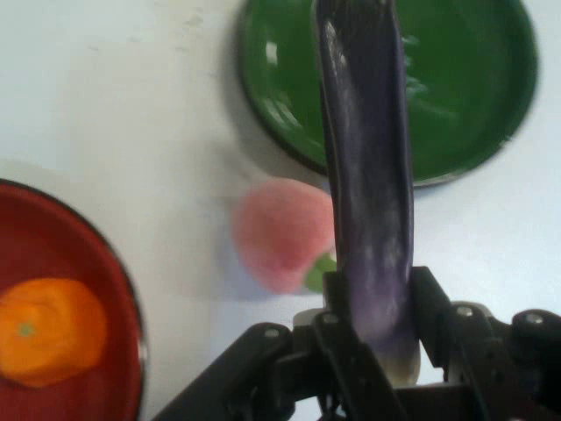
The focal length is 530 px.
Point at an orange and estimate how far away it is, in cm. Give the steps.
Location: (48, 331)
Edge pixels: (53, 278), (53, 383)
Apparent size = 383 - 278 = 105 px
Real size ≈ 6.3 cm
Depth = focal length * real size / apparent size = 530 * 6.3 / 105 = 31.8 cm
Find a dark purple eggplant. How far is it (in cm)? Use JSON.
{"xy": [369, 174], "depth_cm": 17.5}
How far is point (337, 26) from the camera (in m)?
0.17
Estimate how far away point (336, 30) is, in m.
0.17
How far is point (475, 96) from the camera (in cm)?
41.2
